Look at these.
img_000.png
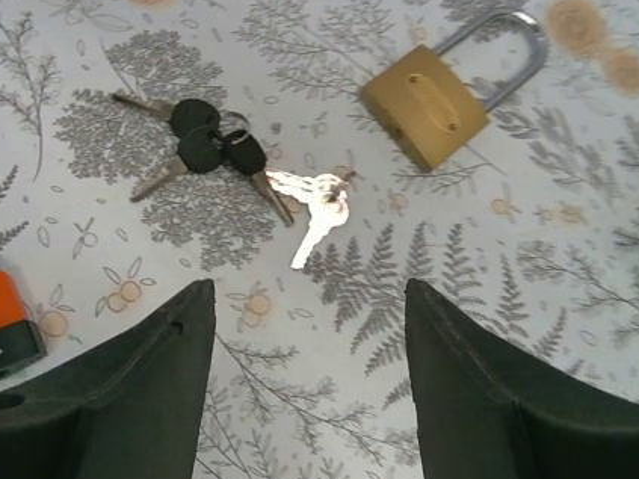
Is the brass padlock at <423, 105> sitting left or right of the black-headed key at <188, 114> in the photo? Right.
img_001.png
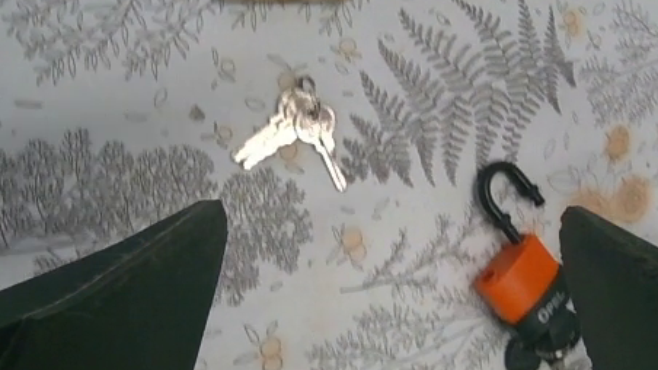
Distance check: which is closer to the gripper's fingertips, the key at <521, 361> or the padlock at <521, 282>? The padlock.
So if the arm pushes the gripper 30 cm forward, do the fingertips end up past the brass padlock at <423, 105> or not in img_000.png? Yes.
